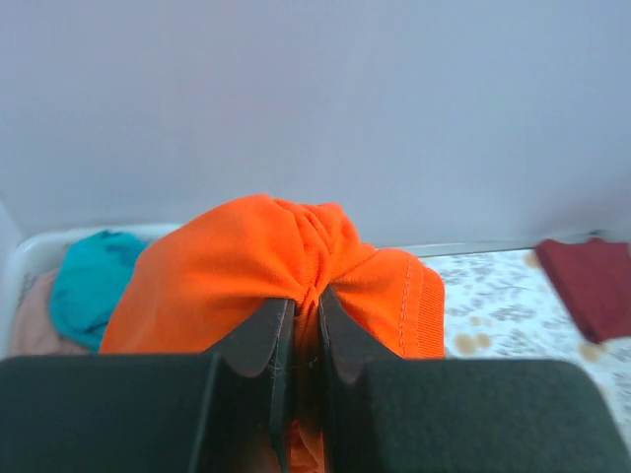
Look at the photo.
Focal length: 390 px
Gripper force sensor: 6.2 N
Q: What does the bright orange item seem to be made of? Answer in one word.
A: Fabric
Q: How far is the white bin at [25, 251] from me, looking through this camera? Roughly is fine.
A: about 490 millimetres
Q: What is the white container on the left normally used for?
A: It is normally used for holding or carrying things.
Q: Which has the lower depth value, the spot at [592, 291] or the teal garment at [89, 281]?
A: the teal garment
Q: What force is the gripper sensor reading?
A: The gripper force sensor reads 6.2 N.
Q: How far does the camera sit from the spot at pixel [320, 75]? Roughly is fine.
A: about 407 millimetres
Q: Could you estimate how far the spot at pixel [341, 128] is from the camera? Roughly is fine.
A: about 477 millimetres
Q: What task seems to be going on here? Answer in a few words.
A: Sorting or folding laundry
